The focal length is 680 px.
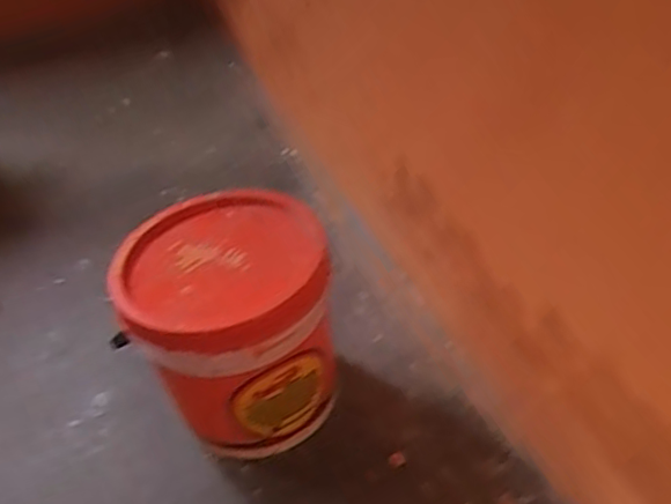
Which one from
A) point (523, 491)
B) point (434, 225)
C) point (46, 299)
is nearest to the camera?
point (523, 491)

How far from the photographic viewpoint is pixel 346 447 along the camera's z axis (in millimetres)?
664

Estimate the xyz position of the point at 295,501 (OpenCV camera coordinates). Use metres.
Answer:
(-0.037, 0.230, 0.631)

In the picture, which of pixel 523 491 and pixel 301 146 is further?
pixel 301 146

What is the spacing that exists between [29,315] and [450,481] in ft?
1.942

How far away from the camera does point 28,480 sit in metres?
0.690

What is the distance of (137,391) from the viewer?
745 mm

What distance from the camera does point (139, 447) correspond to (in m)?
0.699

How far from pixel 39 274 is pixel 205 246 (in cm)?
41.1

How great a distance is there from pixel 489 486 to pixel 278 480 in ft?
0.646

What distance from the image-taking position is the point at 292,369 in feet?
1.975

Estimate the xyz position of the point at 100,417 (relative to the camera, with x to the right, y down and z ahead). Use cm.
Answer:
(-25.3, 17.8, 73.5)

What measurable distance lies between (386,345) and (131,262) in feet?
0.967

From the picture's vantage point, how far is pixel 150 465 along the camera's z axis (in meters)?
0.680

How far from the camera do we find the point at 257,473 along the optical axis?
659mm

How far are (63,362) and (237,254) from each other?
31.7 cm

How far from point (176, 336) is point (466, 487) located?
296mm

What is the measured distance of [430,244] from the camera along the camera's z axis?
705 millimetres

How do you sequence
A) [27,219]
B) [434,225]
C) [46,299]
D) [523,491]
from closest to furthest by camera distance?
[523,491], [434,225], [46,299], [27,219]

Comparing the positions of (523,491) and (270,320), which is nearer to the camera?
(270,320)

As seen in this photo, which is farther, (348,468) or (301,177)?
(301,177)

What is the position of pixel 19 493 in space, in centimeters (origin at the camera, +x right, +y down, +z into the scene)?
(-31.5, 24.0, 68.1)

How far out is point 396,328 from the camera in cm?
77.7
